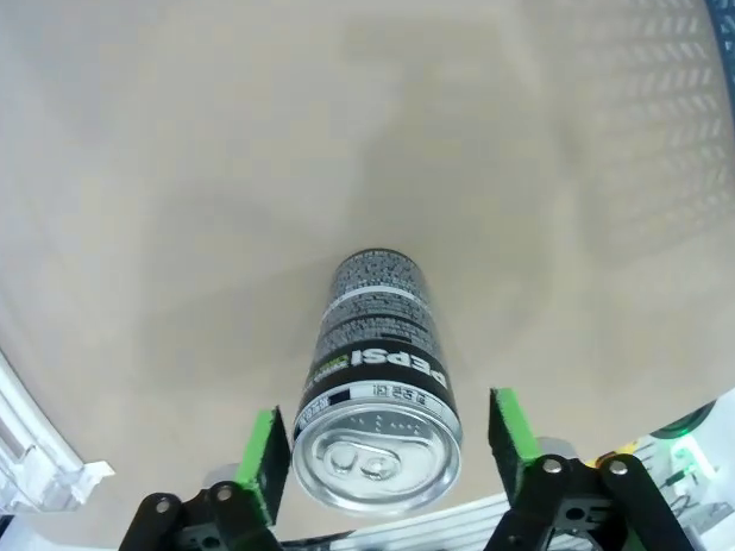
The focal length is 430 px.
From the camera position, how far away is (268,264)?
0.812 feet

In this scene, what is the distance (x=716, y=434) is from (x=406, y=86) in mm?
577

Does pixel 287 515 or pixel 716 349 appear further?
pixel 287 515

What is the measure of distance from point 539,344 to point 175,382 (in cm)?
25.4

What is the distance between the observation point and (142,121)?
0.215 metres

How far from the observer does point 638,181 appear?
22.4 cm

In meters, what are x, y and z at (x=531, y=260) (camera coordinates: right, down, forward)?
(0.098, -0.010, 0.244)

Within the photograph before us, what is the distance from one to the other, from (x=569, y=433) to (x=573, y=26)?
0.940ft

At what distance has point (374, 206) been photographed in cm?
23.4

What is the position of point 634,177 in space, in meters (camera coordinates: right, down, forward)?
(0.162, -0.061, 0.223)

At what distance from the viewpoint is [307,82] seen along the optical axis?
0.209m

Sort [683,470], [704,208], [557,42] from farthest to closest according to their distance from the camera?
[683,470], [704,208], [557,42]

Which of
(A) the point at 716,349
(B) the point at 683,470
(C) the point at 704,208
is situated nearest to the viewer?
(C) the point at 704,208

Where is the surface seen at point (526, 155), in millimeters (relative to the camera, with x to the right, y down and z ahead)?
(87, -67, 221)

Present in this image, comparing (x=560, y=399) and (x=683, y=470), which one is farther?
(x=683, y=470)

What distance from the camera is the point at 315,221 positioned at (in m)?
0.238

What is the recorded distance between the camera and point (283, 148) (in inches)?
8.75

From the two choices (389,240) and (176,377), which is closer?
(389,240)

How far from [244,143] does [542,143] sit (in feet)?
0.538

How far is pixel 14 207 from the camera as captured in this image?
0.231 meters

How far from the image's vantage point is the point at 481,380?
0.277 metres

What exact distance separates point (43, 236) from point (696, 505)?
40.14 inches

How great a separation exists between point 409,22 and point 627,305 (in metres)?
0.224
